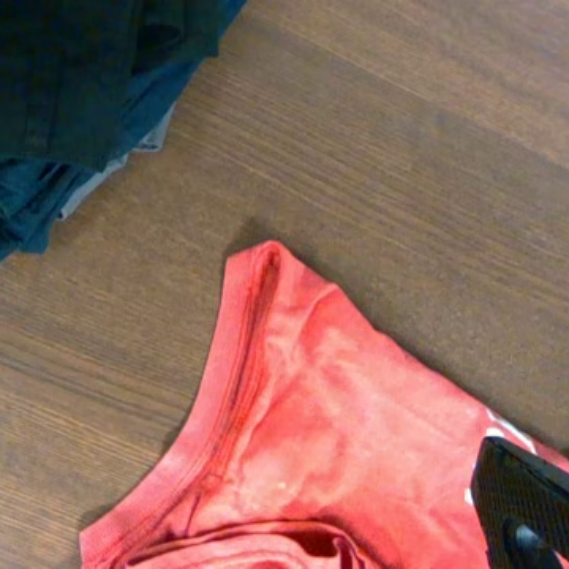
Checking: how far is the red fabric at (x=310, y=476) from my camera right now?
30 centimetres.
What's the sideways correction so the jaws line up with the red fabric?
5 centimetres right.
